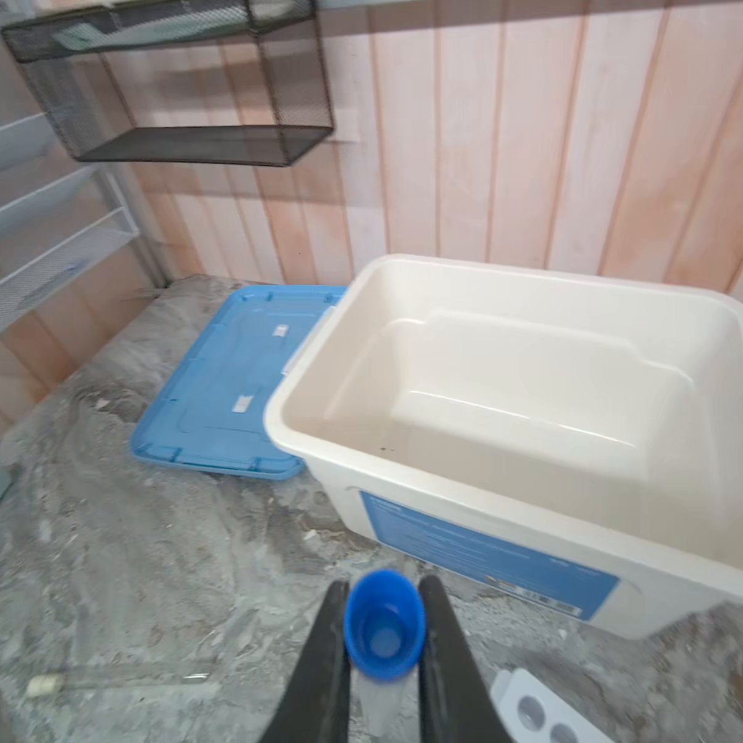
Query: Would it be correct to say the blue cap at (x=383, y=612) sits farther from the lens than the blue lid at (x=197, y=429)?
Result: No.
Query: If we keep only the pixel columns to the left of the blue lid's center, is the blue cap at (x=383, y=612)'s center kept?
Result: No.
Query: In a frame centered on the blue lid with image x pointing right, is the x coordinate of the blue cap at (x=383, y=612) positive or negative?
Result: Positive.
